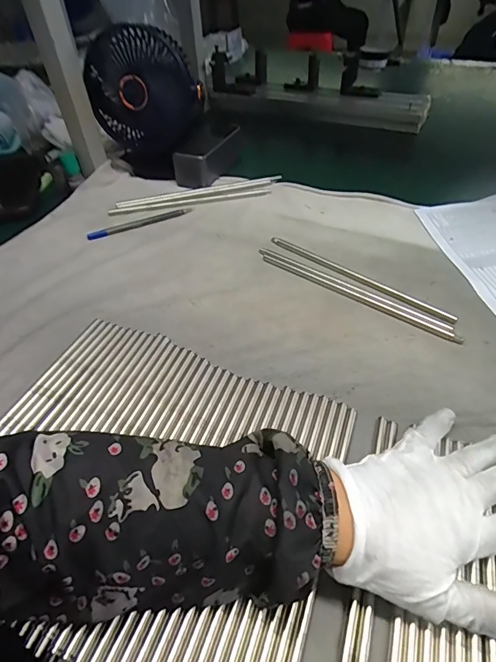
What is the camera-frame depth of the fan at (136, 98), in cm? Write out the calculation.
Opposite edges: (145, 24), (146, 157)
Real size across the line of sight ≈ 19.0 cm
Size in the image = sqrt((146 - 145)^2 + (157 - 24)^2) = 133 px
Focal length ≈ 420 px
Distance = focal length * real size / size in the image = 420 * 19.0 / 133 = 60.0 cm
